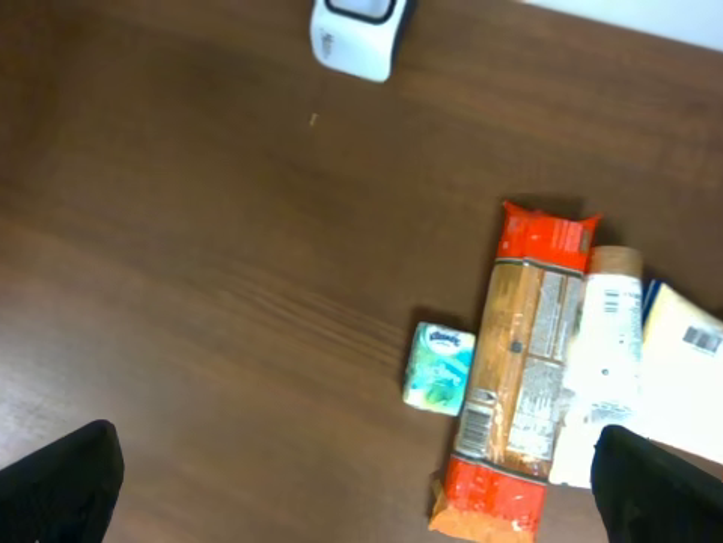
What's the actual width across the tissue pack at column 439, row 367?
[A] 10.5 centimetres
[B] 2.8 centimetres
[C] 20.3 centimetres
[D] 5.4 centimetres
D
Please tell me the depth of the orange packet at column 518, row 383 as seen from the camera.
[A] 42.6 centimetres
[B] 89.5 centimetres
A
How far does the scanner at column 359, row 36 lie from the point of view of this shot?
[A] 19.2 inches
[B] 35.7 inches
A
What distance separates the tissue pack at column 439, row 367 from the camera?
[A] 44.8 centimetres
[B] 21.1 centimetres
A
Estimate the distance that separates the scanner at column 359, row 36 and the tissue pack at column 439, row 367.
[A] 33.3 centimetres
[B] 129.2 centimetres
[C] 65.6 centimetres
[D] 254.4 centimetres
A
